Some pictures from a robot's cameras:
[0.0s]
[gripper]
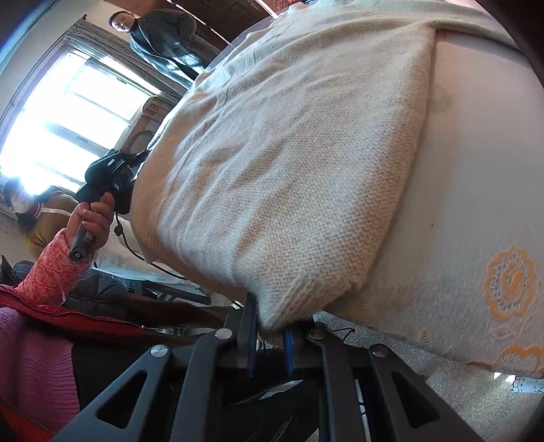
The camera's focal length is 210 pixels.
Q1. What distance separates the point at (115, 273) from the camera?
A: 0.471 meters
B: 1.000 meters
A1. B

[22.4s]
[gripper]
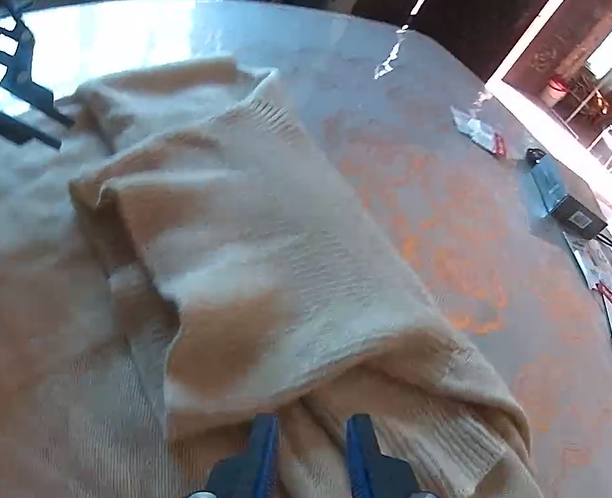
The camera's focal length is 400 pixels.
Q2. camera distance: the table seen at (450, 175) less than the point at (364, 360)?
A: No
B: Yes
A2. A

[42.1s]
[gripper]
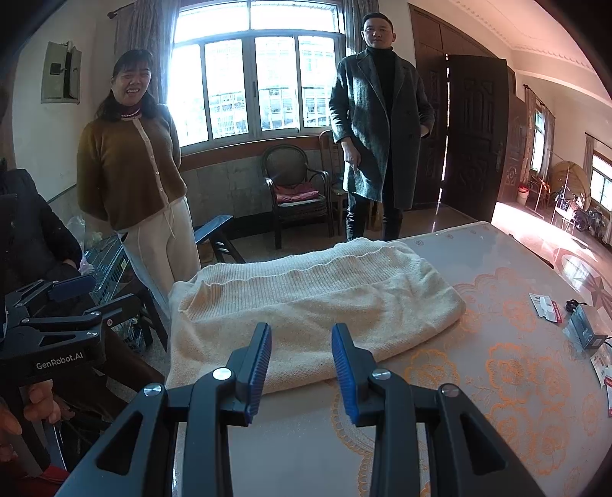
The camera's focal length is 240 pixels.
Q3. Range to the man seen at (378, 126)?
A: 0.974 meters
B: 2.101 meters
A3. A

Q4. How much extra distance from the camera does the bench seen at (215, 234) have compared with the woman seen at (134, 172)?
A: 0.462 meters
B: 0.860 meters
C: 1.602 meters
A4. B

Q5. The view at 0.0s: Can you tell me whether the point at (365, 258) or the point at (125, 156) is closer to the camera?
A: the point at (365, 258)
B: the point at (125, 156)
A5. A

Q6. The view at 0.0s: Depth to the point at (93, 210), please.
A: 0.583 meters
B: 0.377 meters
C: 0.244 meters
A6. C

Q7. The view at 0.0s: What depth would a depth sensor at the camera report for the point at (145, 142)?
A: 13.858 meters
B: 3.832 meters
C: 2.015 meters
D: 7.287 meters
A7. C

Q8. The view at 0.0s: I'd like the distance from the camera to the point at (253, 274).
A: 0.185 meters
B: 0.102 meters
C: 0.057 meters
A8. B

